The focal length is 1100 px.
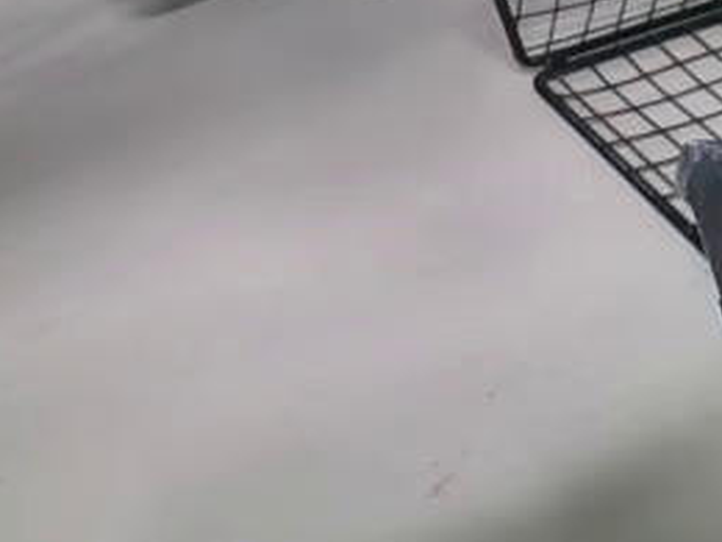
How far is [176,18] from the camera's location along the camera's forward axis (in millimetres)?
375

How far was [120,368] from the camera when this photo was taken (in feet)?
0.871

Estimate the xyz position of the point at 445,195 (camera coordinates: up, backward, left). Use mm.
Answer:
(21, -306, -23)

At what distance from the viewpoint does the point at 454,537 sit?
0.233 metres

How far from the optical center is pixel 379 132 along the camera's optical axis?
1.070 ft

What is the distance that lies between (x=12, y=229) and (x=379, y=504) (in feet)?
0.436

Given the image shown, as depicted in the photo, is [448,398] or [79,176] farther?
[79,176]

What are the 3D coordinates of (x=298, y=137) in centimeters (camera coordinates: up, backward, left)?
(4.0, -32.7, 1.9)

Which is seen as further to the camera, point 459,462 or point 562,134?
point 562,134

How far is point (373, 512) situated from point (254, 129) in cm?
13.4

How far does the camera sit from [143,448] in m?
0.250

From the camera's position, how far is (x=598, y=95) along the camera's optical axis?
0.335 m

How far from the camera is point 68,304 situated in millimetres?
281

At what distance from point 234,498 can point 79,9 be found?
0.701 feet

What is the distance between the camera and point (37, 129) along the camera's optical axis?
0.334 meters

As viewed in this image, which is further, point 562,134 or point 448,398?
point 562,134

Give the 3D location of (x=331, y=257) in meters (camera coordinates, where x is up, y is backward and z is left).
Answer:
(0.004, -0.290, 0.008)

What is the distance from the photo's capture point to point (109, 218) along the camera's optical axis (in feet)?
0.996

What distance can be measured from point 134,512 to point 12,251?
0.093 metres

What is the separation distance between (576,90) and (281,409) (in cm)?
14.5

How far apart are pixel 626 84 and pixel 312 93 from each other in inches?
3.75
